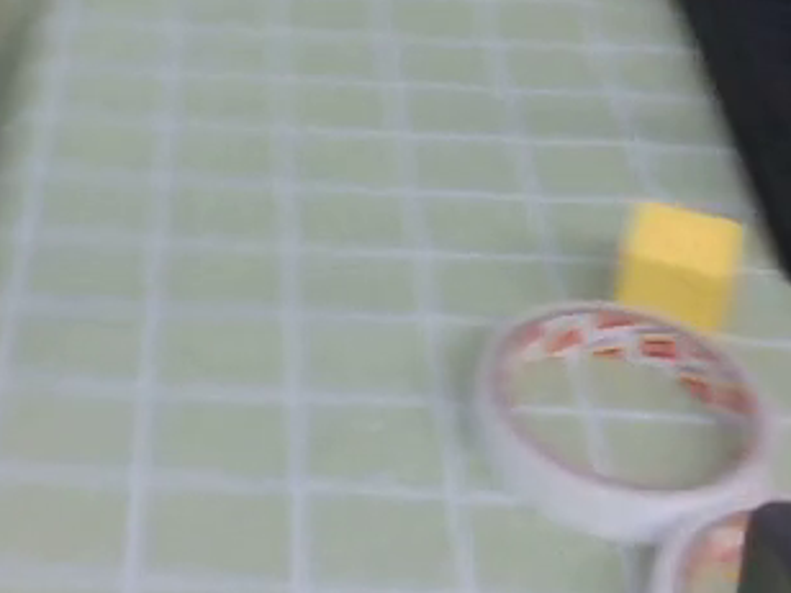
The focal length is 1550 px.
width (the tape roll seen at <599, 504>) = 9 cm
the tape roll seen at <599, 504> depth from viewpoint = 46 cm
